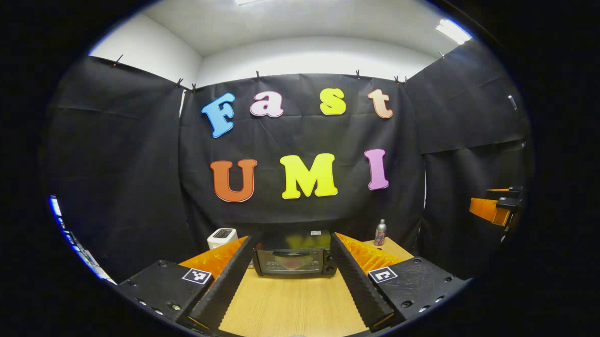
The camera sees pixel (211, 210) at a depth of 89.4 cm.
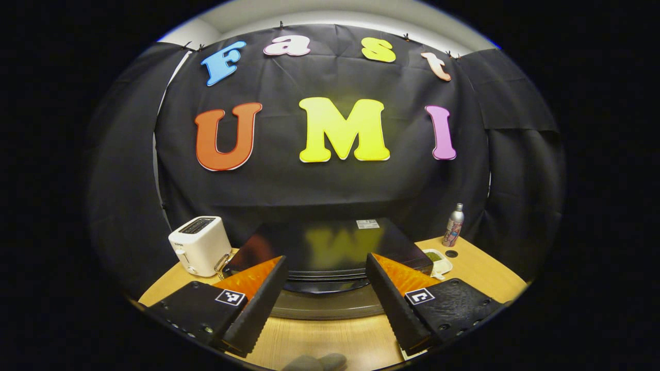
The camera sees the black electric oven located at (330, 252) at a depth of 23.5 cm.
